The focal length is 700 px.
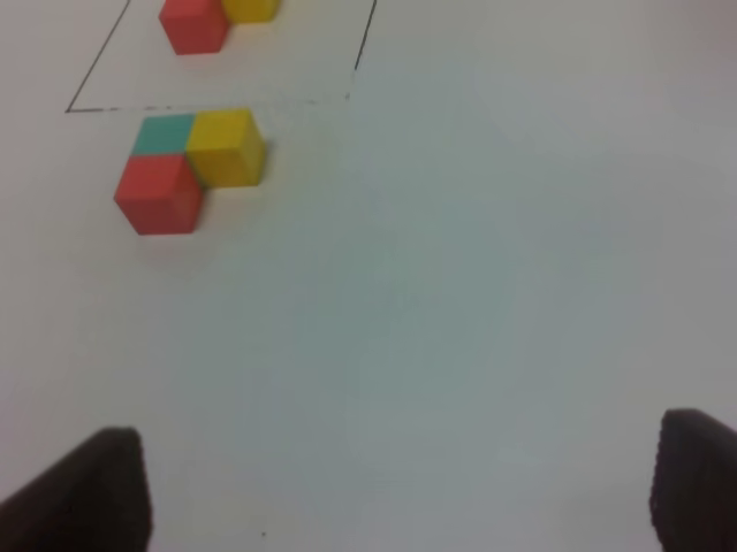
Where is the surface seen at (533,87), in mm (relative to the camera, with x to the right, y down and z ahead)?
(122, -142, 530)

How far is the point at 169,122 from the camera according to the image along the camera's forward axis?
0.513 meters

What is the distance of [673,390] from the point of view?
1.219 feet

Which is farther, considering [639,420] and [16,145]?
[16,145]

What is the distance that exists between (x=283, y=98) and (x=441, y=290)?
23.5 cm

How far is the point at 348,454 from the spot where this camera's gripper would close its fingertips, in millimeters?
265

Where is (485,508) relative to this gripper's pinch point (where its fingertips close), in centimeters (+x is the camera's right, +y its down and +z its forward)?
(5.4, 8.5, 22.9)

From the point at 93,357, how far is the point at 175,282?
0.225 ft

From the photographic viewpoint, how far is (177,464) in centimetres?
38.8

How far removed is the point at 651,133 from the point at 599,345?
6.93 inches

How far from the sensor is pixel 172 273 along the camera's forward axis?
47.3 cm

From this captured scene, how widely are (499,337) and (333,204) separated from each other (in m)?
0.157

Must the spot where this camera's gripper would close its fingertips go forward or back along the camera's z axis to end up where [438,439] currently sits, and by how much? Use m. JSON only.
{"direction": "forward", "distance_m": 0.254}

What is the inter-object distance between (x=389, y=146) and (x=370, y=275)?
11.8cm

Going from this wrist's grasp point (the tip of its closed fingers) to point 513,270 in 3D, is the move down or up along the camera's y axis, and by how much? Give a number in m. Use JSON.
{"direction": "up", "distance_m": 0.034}

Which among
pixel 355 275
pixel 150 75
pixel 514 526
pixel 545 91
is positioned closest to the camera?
pixel 514 526

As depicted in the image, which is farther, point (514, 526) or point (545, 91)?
point (545, 91)

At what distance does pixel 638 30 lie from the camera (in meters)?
0.552

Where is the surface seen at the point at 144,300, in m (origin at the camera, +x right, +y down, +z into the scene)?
(-0.148, 0.016, 0.462)

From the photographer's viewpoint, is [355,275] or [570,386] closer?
[570,386]

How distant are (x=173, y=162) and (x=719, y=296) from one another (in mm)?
356

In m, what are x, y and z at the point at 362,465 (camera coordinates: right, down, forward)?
(-0.005, 0.100, 0.372)

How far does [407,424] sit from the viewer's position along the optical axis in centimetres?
38.2

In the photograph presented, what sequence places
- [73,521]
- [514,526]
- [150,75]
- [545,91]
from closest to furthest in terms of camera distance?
[73,521], [514,526], [545,91], [150,75]

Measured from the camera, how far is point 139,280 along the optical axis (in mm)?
473

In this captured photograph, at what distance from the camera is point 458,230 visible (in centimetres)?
45.8

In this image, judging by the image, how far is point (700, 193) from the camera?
44.7cm
